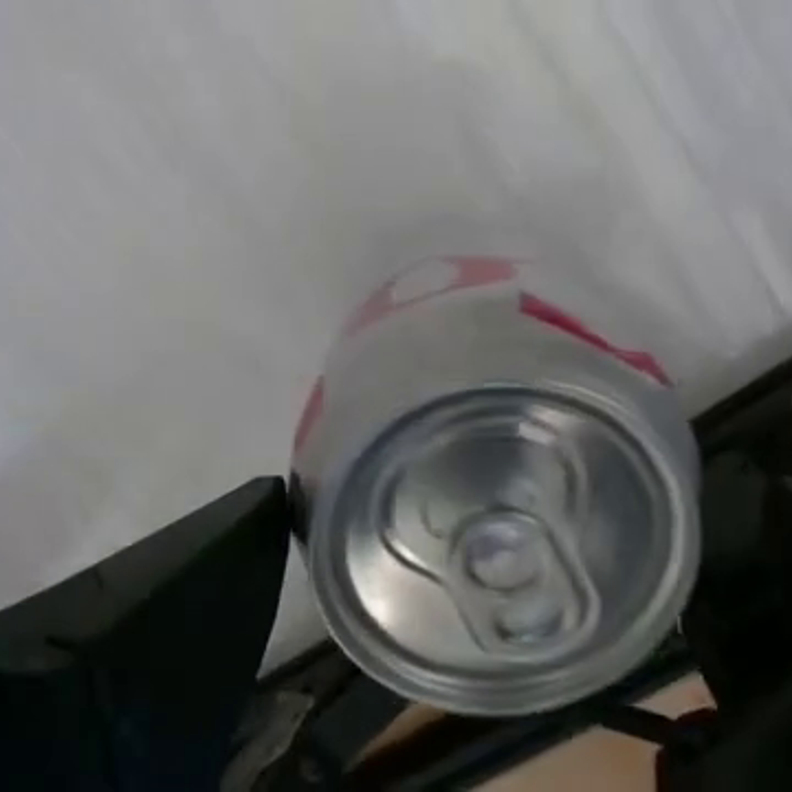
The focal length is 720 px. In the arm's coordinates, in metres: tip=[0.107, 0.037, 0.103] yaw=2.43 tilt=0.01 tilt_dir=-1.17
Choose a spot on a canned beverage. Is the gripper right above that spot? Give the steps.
Canned beverage: at (498, 480)
Spot straight below the gripper: (534, 519)
Gap right in the picture ≈ -0.006 m
Gap up in the picture ≈ 0.011 m
Picture right, in the arm's axes = (cos(yaw), sin(yaw)) = (cos(2.43), sin(2.43)) = (-0.757, 0.653)
Picture up, in the arm's axes = (-sin(yaw), cos(yaw)) = (-0.653, -0.757)
Move = gap right × picture right + gap up × picture up = -0.006 × (-0.757, 0.653) + 0.011 × (-0.653, -0.757) = (-0.003, -0.012) m
Target = tip + move = (0.107, 0.037) + (-0.003, -0.012) = (0.104, 0.025) m
Length of the move = √((-0.003)² + (-0.012)²) = 0.012 m
Lined up (within 0.02 m)? 0.012 < 0.02, so yes
